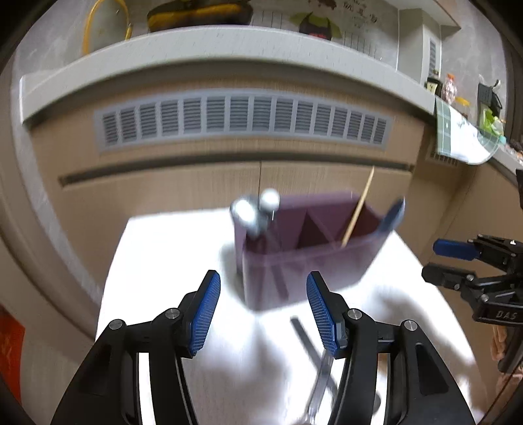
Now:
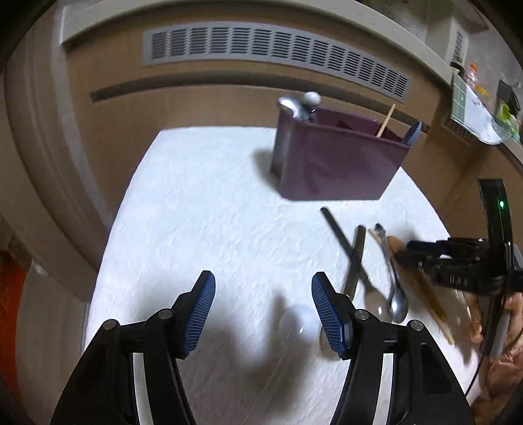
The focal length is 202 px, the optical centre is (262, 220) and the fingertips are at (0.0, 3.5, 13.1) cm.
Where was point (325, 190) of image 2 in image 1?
[296, 290]
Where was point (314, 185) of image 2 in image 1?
[283, 286]
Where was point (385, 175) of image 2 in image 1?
[366, 259]
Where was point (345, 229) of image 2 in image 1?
[315, 341]
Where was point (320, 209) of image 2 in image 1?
[289, 319]
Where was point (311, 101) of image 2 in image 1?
[267, 208]
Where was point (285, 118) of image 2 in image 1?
[240, 227]
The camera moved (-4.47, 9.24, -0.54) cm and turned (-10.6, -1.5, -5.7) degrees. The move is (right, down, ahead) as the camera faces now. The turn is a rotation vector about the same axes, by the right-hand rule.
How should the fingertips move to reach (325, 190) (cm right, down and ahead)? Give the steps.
Match in image 1: (296, 290)
Lens distortion: too large to triangulate
Depth ≈ 24.7 cm
Right of the camera ≈ 8.1 cm
Down from the camera ≈ -3.9 cm
Offset = (right, down, depth) − fingertips = (8.1, -3.9, 24.7) − (0.0, 3.5, 13.1) = (8.1, -7.4, 11.6) cm
Is that point where the fingertips would close? no
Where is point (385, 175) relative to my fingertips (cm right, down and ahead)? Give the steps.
Match in image 1: (366, 259)
Lens distortion: too large to triangulate
Depth ≈ 24.5 cm
Right of the camera ≈ 17.8 cm
Down from the camera ≈ -6.5 cm
Offset = (right, down, depth) − fingertips = (17.8, -6.5, 24.5) − (0.0, 3.5, 13.1) = (17.8, -10.0, 11.4) cm
Is that point where the fingertips would close? no
